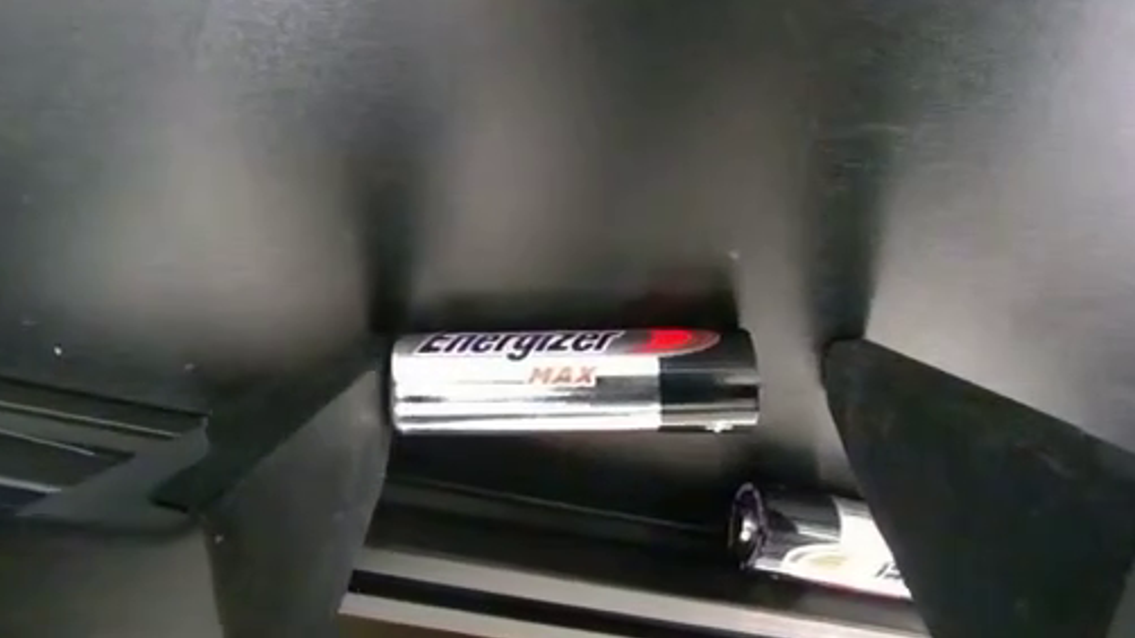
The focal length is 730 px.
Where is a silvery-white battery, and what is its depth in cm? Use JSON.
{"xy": [607, 378], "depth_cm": 10.0}
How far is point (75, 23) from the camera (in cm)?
8.4
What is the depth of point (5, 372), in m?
0.117
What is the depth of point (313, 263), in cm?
10.1
